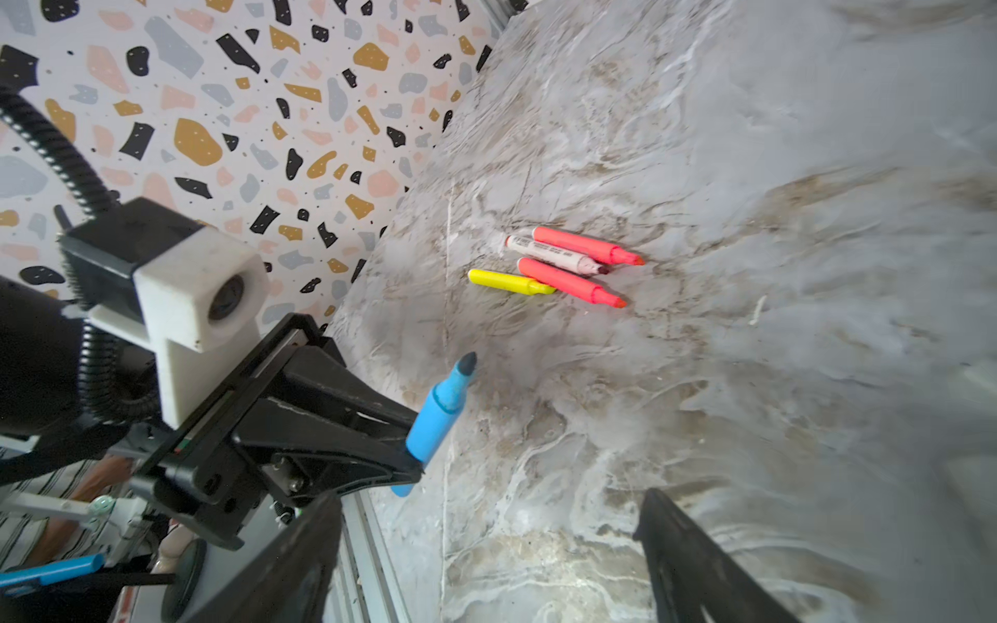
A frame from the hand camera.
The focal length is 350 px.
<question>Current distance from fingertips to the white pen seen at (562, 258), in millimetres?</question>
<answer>234 mm.</answer>
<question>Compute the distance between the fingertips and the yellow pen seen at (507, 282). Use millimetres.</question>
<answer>261 mm.</answer>
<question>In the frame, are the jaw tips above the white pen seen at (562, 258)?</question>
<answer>No.</answer>
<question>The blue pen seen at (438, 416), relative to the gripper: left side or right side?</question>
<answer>Left.</answer>
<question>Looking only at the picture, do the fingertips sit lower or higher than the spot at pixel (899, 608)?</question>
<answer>Higher.</answer>
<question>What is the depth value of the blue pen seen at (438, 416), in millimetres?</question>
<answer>136 mm.</answer>
